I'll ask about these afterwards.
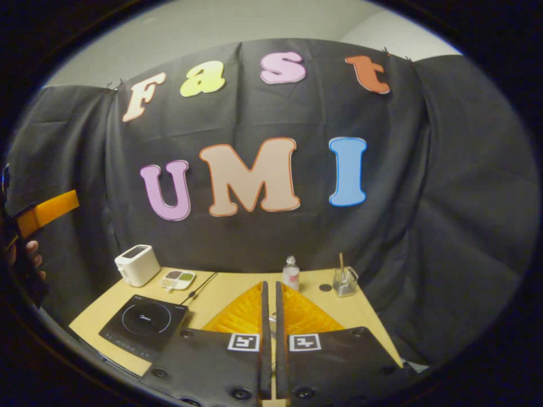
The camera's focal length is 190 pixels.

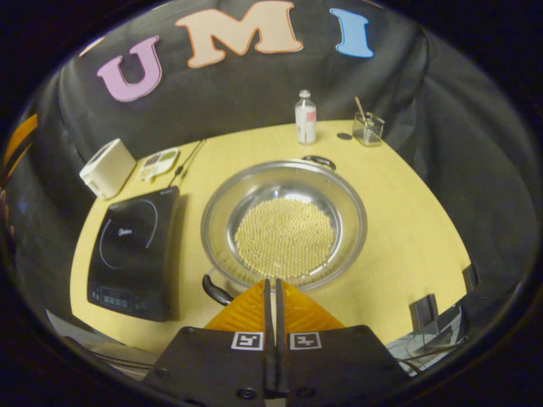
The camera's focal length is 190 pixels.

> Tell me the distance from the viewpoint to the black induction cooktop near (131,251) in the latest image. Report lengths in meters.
0.289 m
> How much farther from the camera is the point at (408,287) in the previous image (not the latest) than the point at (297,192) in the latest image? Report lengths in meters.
0.275 m
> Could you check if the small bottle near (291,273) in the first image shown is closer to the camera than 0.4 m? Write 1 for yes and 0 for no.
0
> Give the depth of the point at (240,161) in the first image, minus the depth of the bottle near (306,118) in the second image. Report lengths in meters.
0.215 m
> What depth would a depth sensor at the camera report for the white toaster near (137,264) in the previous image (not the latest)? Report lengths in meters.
0.632 m
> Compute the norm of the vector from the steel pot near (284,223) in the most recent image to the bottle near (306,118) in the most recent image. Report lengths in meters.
0.345 m
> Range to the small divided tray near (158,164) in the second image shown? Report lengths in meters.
0.565 m
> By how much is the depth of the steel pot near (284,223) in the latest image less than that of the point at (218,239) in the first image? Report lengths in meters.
0.419 m
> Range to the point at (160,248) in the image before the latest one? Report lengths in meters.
0.803 m
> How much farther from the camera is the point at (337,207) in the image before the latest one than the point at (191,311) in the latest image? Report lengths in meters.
0.454 m
